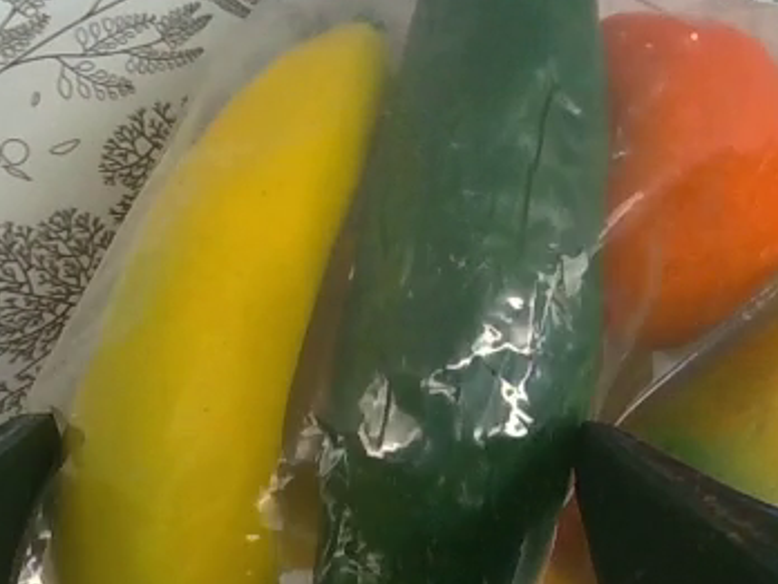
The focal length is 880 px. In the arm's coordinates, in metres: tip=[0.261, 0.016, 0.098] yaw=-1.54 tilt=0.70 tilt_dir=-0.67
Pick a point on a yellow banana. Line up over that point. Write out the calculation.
Yellow banana: pixel (186, 370)
Where the gripper would land: (314, 438)
Error right in the image ≈ -0.025 m
Error up in the image ≈ 0.022 m
Image right, in the arm's axes = (cos(yaw), sin(yaw)) = (cos(-1.54), sin(-1.54)) = (0.031, -1.000)
Image up, in the arm's axes = (-sin(yaw), cos(yaw)) = (1.000, 0.031)
Move = error right × image right + error up × image up = -0.025 × (0.031, -1.000) + 0.022 × (1.000, 0.031) = (0.021, 0.026) m
Goal = tip + move = (0.261, 0.016) + (0.021, 0.026) = (0.282, 0.042) m
Length of the move = √(0.021² + 0.026²) = 0.033 m
Lined up before moving (within 0.02 m)? 0.033 ≥ 0.02, so no
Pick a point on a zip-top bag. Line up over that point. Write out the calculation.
Zip-top bag: pixel (450, 399)
Where the gripper would land: (314, 438)
Error right in the image ≈ 0.006 m
Error up in the image ≈ 0.018 m
Image right, in the arm's axes = (cos(yaw), sin(yaw)) = (cos(-1.54), sin(-1.54)) = (0.031, -1.000)
Image up, in the arm's axes = (-sin(yaw), cos(yaw)) = (1.000, 0.031)
Move = error right × image right + error up × image up = 0.006 × (0.031, -1.000) + 0.018 × (1.000, 0.031) = (0.018, -0.005) m
Goal = tip + move = (0.261, 0.016) + (0.018, -0.005) = (0.279, 0.011) m
Length of the move = √(0.018² + (-0.005)²) = 0.019 m
Lined up before moving (within 0.02 m)? 0.019 < 0.02, so yes
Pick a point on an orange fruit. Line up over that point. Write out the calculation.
Orange fruit: pixel (698, 168)
Where the gripper would land: (314, 438)
Error right in the image ≈ 0.074 m
Error up in the image ≈ 0.041 m
Image right, in the arm's axes = (cos(yaw), sin(yaw)) = (cos(-1.54), sin(-1.54)) = (0.031, -1.000)
Image up, in the arm's axes = (-sin(yaw), cos(yaw)) = (1.000, 0.031)
Move = error right × image right + error up × image up = 0.074 × (0.031, -1.000) + 0.041 × (1.000, 0.031) = (0.043, -0.073) m
Goal = tip + move = (0.261, 0.016) + (0.043, -0.073) = (0.304, -0.057) m
Length of the move = √(0.043² + (-0.073)²) = 0.085 m
Lined up before moving (within 0.02 m)? 0.085 ≥ 0.02, so no
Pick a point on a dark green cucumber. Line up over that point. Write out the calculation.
Dark green cucumber: pixel (486, 124)
Where the gripper would land: (314, 438)
Error right in the image ≈ 0.020 m
Error up in the image ≈ 0.052 m
Image right, in the arm's axes = (cos(yaw), sin(yaw)) = (cos(-1.54), sin(-1.54)) = (0.031, -1.000)
Image up, in the arm's axes = (-sin(yaw), cos(yaw)) = (1.000, 0.031)
Move = error right × image right + error up × image up = 0.020 × (0.031, -1.000) + 0.052 × (1.000, 0.031) = (0.053, -0.018) m
Goal = tip + move = (0.261, 0.016) + (0.053, -0.018) = (0.314, -0.002) m
Length of the move = √(0.053² + (-0.018)²) = 0.056 m
Lined up before moving (within 0.02 m)? 0.056 ≥ 0.02, so no
